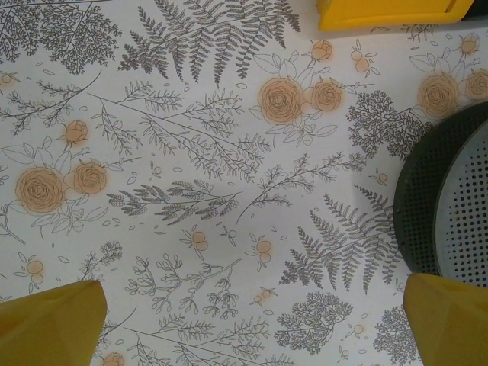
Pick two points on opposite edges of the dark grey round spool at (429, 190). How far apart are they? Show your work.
True size ≈ 13.9 cm
Edge pixels: (407, 263), (453, 115)
Size in pixels = √((453 - 407)² + (263 - 115)²) = 155 px
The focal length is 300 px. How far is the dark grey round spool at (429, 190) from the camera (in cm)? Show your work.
Depth = focal length · true size / size in pixels = 300 · 13.9 / 155 = 26.9 cm
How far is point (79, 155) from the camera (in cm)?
24.7
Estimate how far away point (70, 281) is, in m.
0.252
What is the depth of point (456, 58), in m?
0.271
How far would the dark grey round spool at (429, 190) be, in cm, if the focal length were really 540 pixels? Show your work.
Depth = focal length · true size / size in pixels = 540 · 13.9 / 155 = 48.4 cm
